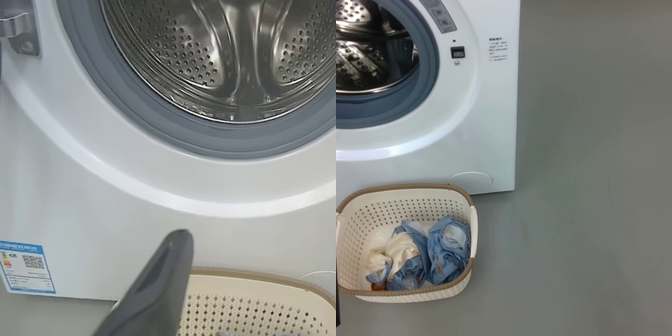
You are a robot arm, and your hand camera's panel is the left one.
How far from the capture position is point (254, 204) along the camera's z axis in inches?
18.43

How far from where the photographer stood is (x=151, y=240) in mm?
515

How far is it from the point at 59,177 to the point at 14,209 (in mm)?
84

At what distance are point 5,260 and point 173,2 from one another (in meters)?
0.42

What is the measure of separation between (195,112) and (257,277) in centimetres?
24.3

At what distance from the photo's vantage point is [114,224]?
507mm

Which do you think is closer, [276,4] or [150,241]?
[276,4]

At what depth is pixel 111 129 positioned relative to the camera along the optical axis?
0.44m

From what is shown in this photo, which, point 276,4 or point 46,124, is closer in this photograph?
point 276,4

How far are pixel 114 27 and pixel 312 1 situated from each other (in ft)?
0.65

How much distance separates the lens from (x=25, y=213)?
0.52 meters

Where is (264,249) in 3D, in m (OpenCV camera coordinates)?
(0.130, 0.115, 0.499)

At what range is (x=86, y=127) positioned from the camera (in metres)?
0.45

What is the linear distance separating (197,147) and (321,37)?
18.5cm

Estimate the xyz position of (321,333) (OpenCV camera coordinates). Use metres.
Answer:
(0.206, 0.231, 0.473)

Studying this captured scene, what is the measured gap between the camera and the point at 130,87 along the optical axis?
413 millimetres

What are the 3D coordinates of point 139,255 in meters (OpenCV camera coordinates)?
(-0.036, 0.122, 0.536)

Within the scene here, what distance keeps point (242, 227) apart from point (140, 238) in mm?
135

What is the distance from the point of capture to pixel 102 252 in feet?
1.78

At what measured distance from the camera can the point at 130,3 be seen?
0.39 m
